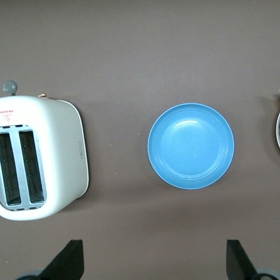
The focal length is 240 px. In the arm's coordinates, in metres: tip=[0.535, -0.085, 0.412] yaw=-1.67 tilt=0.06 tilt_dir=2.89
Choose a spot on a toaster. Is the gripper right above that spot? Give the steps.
Toaster: at (32, 157)
Spot straight below the gripper: (168, 153)
Gap right in the picture ≈ -0.249 m
Gap up in the picture ≈ 0.015 m
Picture right, in the arm's axes = (cos(yaw), sin(yaw)) = (cos(-1.67), sin(-1.67)) = (-0.099, -0.995)
Picture up, in the arm's axes = (-sin(yaw), cos(yaw)) = (0.995, -0.099)
Move = gap right · picture right + gap up · picture up = -0.249 · (-0.099, -0.995) + 0.015 · (0.995, -0.099) = (0.040, 0.246) m
Goal = tip + move = (0.535, -0.085) + (0.040, 0.246) = (0.575, 0.161) m
Distance to move = √(0.040² + 0.246²) = 0.249 m
Lined up (within 0.02 m)? 0.249 ≥ 0.02, so no
